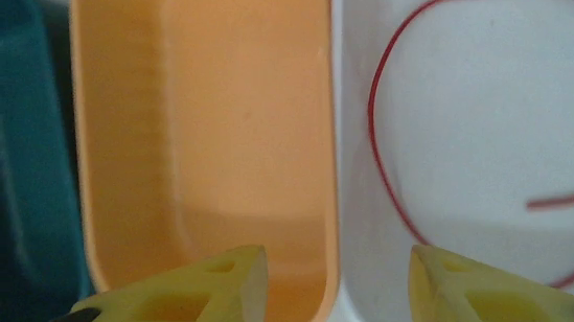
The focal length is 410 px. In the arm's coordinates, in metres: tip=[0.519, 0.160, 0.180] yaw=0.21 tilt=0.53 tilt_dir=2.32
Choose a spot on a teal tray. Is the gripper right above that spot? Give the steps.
Teal tray: pixel (43, 259)
Going straight down, the gripper lands at: (413, 169)
Error right in the picture ≈ -0.311 m
Error up in the picture ≈ -0.093 m
Picture right, in the arm's axes = (cos(yaw), sin(yaw)) = (cos(0.21), sin(0.21)) = (0.978, 0.208)
Picture up, in the arm's axes = (-sin(yaw), cos(yaw)) = (-0.208, 0.978)
Move = error right × picture right + error up × picture up = -0.311 × (0.978, 0.208) + (-0.093) × (-0.208, 0.978) = (-0.285, -0.156) m
Goal = tip + move = (0.519, 0.160) + (-0.285, -0.156) = (0.234, 0.004) m
Length of the move = √((-0.285)² + (-0.156)²) = 0.325 m
Lined up (within 0.02 m)? 0.325 ≥ 0.02, so no
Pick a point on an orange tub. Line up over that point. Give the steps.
Orange tub: pixel (201, 22)
Going straight down, the gripper lands at: (413, 169)
Error right in the picture ≈ -0.146 m
Error up in the picture ≈ 0.097 m
Picture right, in the arm's axes = (cos(yaw), sin(yaw)) = (cos(0.21), sin(0.21)) = (0.978, 0.208)
Picture up, in the arm's axes = (-sin(yaw), cos(yaw)) = (-0.208, 0.978)
Move = error right × picture right + error up × picture up = -0.146 × (0.978, 0.208) + 0.097 × (-0.208, 0.978) = (-0.163, 0.064) m
Goal = tip + move = (0.519, 0.160) + (-0.163, 0.064) = (0.356, 0.224) m
Length of the move = √((-0.163)² + 0.064²) = 0.175 m
Lined up before the move (within 0.02 m)? 0.175 ≥ 0.02, so no
